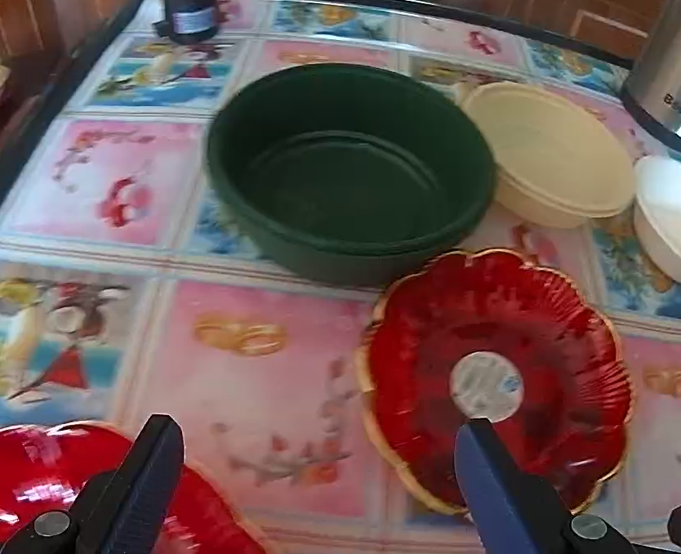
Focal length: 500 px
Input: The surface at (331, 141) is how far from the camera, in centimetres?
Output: 37.3 cm
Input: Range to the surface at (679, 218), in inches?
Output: 14.7 in
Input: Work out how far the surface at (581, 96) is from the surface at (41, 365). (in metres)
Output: 0.550 m
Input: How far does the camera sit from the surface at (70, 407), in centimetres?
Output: 24.3 cm
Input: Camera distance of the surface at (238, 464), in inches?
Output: 9.4 in
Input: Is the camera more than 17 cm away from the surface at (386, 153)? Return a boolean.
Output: true
